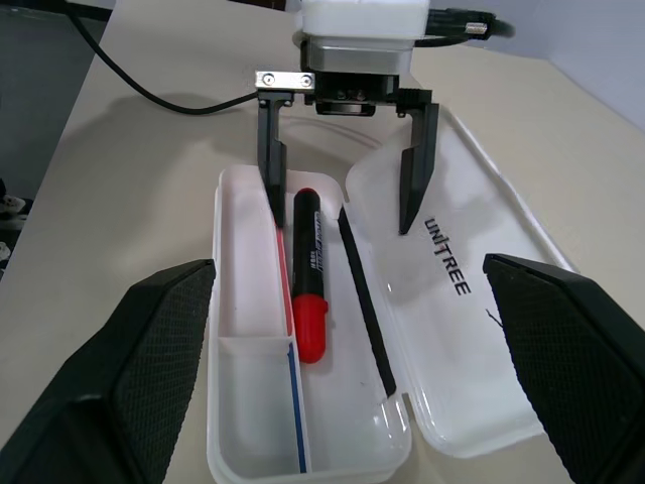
Query: Looking from the camera, how much further away is the spot at pixel column 249, row 396 than the spot at pixel column 546, row 399 in cm? Answer in a sentence.
Result: The spot at pixel column 249, row 396 is farther from the camera than the spot at pixel column 546, row 399 by 11.0 cm.
Query: Looking from the camera, how much further away is the spot at pixel column 276, row 135 than the spot at pixel column 248, row 450 in cm? Answer in a sentence.
Result: The spot at pixel column 276, row 135 is farther from the camera than the spot at pixel column 248, row 450 by 4.9 cm.
Query: Looking from the camera, how much further away is the spot at pixel column 263, row 315 than the spot at pixel column 454, row 401 in cm? Answer in a sentence.
Result: The spot at pixel column 263, row 315 is farther from the camera than the spot at pixel column 454, row 401 by 3.0 cm.
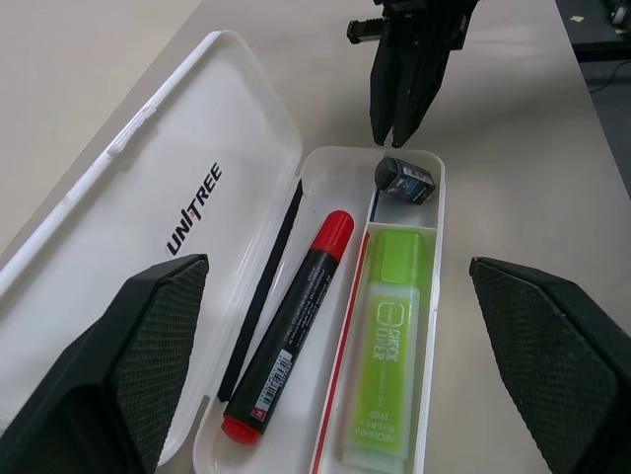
Query: Looking from the camera, how much further away is the spot at pixel column 216, row 366 than the spot at pixel column 567, row 282 in cm? Answer in a sentence.
Result: The spot at pixel column 216, row 366 is farther from the camera than the spot at pixel column 567, row 282 by 13.4 cm.
Query: Looking from the camera, how much further away is the spot at pixel column 198, row 160 than the spot at pixel column 528, row 299 in cm? Answer in a sentence.
Result: The spot at pixel column 198, row 160 is farther from the camera than the spot at pixel column 528, row 299 by 13.6 cm.
